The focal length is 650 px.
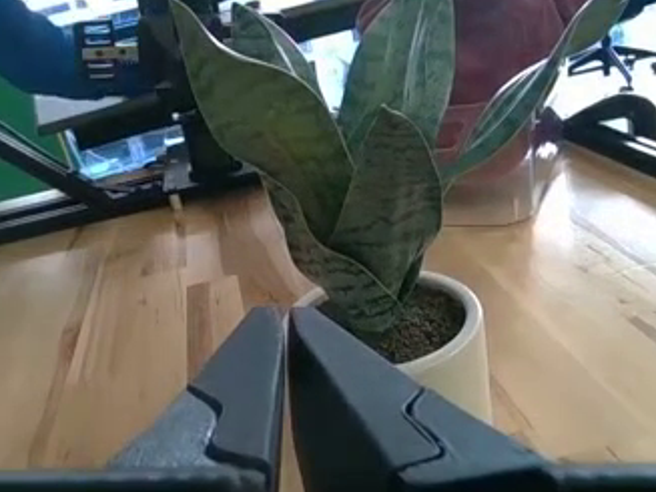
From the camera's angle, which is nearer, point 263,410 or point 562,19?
point 263,410

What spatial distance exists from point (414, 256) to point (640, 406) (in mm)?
155

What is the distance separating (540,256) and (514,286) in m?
0.048

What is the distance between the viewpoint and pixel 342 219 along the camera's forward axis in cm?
26.6

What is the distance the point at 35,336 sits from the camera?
0.511m

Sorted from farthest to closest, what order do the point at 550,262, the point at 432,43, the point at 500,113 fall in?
1. the point at 550,262
2. the point at 432,43
3. the point at 500,113

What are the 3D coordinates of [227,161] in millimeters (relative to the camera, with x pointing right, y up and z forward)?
(-119, 99, 748)

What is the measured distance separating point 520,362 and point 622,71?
159.99 inches

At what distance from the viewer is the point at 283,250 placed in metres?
0.585

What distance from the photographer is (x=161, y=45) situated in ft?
1.753

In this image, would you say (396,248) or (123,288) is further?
(123,288)

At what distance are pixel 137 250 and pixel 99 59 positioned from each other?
193 millimetres

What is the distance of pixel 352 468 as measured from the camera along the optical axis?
7.5 cm

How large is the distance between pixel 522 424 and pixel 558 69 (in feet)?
0.622

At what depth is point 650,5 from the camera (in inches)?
155.66

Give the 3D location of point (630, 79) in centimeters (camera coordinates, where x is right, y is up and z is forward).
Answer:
(168.8, 94.9, 391.7)

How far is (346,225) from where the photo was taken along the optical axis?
0.268m

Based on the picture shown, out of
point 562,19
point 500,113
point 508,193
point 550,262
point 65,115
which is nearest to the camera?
point 500,113

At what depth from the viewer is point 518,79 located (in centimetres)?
25.9

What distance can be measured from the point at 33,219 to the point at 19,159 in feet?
0.250

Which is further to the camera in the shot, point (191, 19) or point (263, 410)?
point (191, 19)

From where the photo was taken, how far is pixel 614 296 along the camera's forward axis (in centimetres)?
44.5

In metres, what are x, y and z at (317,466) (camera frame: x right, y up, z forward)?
(-0.002, -0.029, 0.088)
